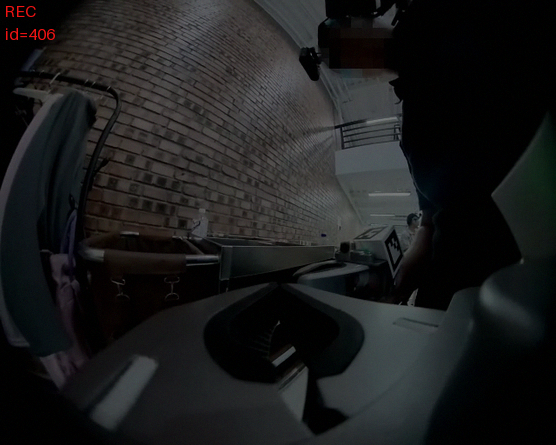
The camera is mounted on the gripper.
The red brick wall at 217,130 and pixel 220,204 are 48.0cm apart.
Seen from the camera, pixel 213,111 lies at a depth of 64.7cm.
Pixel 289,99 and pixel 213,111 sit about 119.8cm from each other.
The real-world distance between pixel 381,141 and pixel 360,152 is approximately 84.8cm.
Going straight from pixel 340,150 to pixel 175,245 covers 331.8cm.
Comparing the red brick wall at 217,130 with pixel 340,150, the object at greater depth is pixel 340,150.
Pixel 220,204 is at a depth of 75.4cm.
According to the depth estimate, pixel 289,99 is 129.7cm from the camera.
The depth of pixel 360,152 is 232.8cm.
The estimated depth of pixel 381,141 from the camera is 233.5cm.
